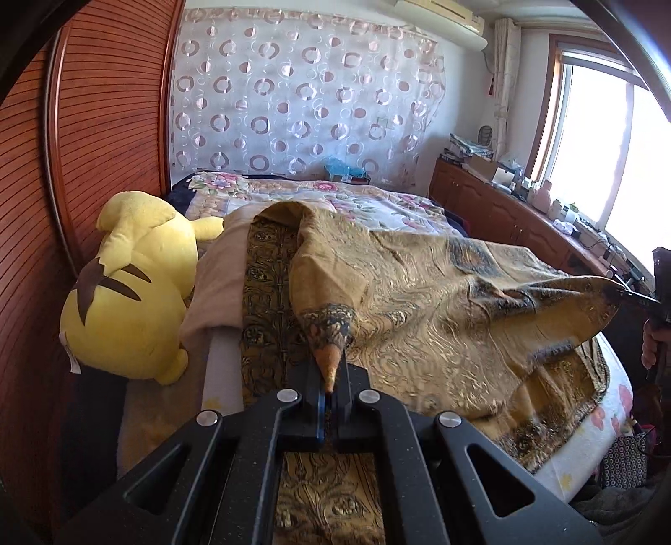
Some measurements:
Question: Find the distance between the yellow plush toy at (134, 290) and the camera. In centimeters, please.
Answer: 32.5

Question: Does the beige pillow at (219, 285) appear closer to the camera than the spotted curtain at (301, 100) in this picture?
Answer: Yes.

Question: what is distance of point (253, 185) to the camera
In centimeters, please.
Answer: 118.7

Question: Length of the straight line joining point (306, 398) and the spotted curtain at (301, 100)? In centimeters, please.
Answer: 203.5

